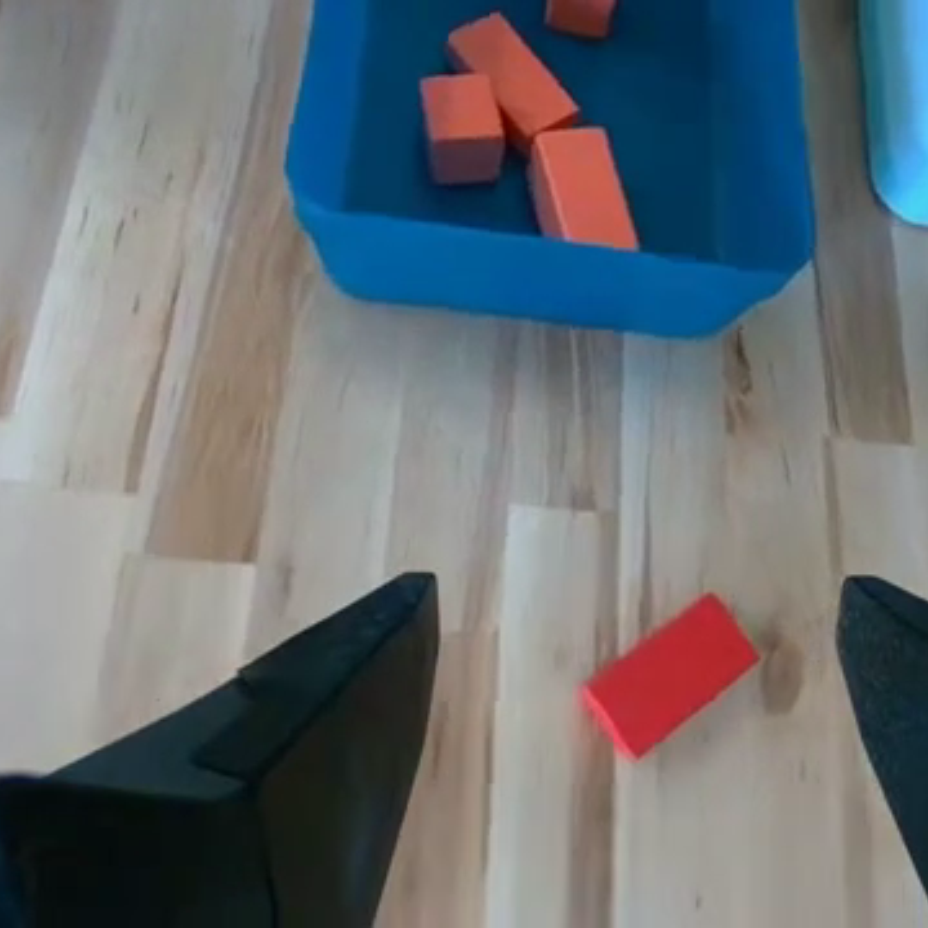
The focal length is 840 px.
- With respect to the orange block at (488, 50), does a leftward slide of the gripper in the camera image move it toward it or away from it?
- Toward it
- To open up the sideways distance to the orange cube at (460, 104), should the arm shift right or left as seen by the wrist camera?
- Right
